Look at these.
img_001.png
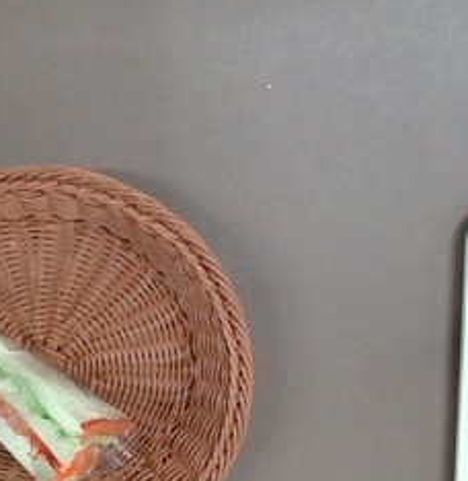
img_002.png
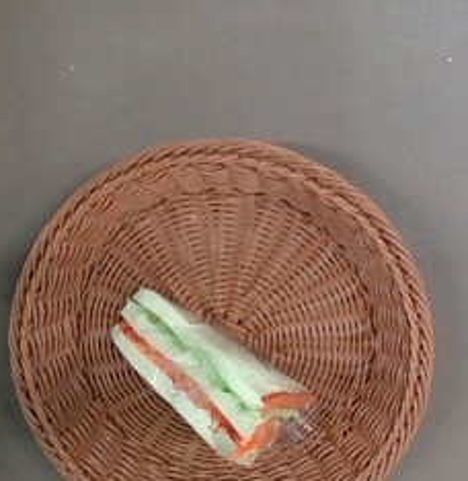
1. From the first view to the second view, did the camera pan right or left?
Left
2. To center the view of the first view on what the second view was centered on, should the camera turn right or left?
Left
